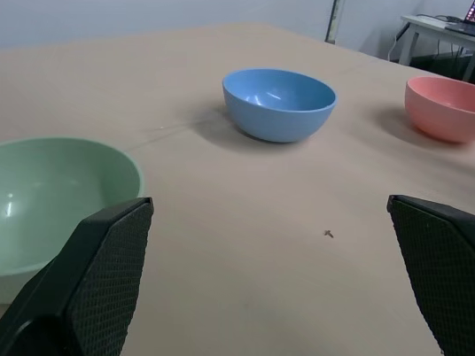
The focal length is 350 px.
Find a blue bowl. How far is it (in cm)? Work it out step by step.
Location: (291, 113)
Edges: (224, 95), (328, 116)
Span in the image = √((328 - 224)² + (116 - 95)²) = 106 px
True span ≈ 11.2 cm
Depth = focal length × true span / span in the image = 350 × 11.2 / 106 = 37.0 cm
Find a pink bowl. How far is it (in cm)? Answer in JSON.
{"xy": [450, 110], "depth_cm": 39.6}
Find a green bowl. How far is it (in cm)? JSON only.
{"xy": [25, 191], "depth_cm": 26.0}
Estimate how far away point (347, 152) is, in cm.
39.2
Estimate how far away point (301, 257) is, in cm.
25.6
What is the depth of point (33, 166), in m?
0.262
